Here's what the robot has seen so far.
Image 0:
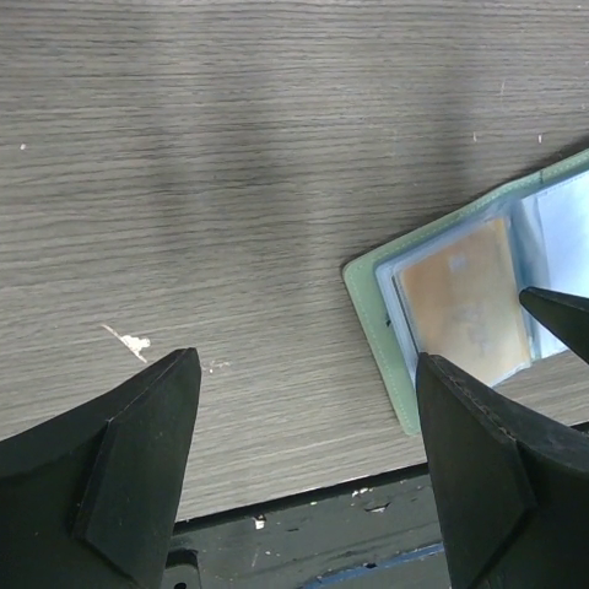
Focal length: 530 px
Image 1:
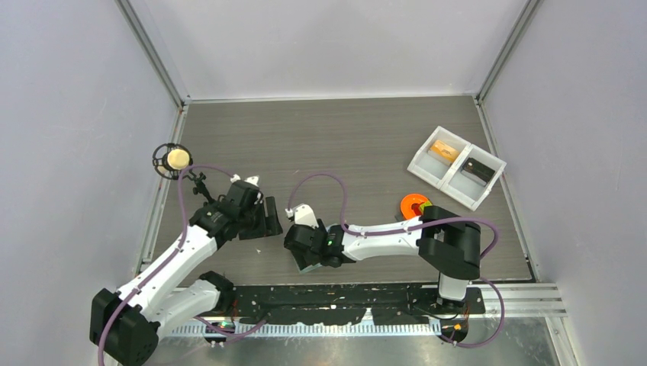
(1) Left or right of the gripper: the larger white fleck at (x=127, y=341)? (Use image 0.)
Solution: Left.
